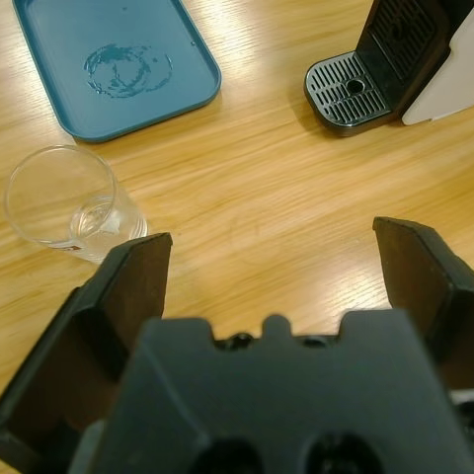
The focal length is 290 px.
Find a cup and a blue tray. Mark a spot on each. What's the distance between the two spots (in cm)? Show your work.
Cup: pixel (65, 201), depth ≈ 27.6 cm
Blue tray: pixel (124, 64), depth ≈ 31.4 cm
Difference in the image plane ≈ 15.9 cm
Depth difference = 31.4 - 27.6 = 3.8 cm
Total distance = √(difference in the image plane² + depth difference²) = √(15.9² + 3.8²) = 16.3 cm
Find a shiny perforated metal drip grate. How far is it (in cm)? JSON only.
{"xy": [339, 83], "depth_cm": 31.1}
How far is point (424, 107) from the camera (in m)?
0.306
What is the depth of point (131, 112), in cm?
30.2
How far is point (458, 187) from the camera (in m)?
0.328
